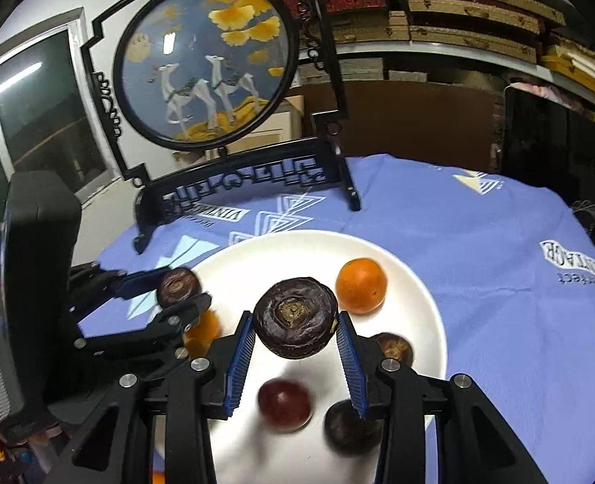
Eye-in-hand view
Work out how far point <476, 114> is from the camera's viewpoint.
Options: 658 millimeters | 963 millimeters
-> 658 millimeters
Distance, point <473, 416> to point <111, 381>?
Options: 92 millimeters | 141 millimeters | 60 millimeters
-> 141 millimeters
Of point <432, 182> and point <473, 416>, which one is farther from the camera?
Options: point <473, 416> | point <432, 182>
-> point <432, 182>
